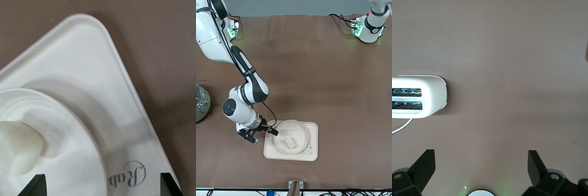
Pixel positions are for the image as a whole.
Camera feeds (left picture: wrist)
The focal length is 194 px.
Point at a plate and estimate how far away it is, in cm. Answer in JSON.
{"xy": [70, 185], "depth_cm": 24.8}
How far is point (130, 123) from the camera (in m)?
0.20
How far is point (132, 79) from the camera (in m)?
0.20
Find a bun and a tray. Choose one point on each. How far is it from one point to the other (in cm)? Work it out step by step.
Bun: at (20, 145), depth ~ 22.3 cm
Tray: at (80, 50), depth ~ 21.2 cm
Gap in the image plane ~ 12.9 cm
Depth gap = 22.3 - 21.2 = 1.1 cm
Distance = sqrt(gap in the image plane**2 + depth gap**2) = sqrt(12.9**2 + 1.1**2) = 12.9 cm
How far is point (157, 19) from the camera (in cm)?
17.9
